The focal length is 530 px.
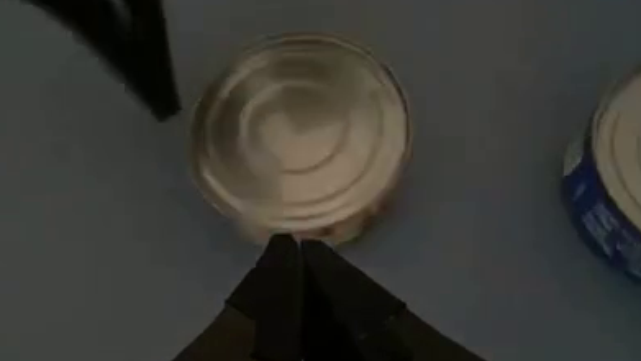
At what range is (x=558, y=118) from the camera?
230mm

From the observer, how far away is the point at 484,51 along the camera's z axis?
24.4cm

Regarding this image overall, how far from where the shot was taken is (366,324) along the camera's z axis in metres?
0.071

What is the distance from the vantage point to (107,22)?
0.174 metres

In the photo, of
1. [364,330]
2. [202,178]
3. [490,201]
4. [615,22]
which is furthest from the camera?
[615,22]

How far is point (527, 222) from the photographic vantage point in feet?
0.702

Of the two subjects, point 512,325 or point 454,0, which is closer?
point 512,325

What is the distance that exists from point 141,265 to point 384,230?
0.100 metres

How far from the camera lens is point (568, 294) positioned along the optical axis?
20.3 cm

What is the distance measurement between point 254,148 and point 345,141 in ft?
0.108

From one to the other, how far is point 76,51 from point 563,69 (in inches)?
8.96

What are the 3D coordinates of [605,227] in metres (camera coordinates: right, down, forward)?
(0.098, 0.016, 0.195)

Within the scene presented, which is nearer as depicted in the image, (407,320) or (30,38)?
(407,320)

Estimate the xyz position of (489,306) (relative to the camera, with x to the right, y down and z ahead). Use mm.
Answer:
(61, 46, 202)

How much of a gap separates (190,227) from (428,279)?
0.097 meters

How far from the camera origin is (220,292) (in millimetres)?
208

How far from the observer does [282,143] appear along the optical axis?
0.637ft

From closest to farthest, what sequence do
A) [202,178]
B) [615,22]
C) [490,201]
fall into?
[202,178], [490,201], [615,22]

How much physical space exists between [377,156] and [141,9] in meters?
0.097

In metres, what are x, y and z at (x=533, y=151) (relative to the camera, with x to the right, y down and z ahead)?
(0.085, -0.012, 0.225)

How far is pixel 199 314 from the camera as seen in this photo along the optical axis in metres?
0.205

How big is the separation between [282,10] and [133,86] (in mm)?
96

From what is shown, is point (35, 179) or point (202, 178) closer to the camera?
point (202, 178)
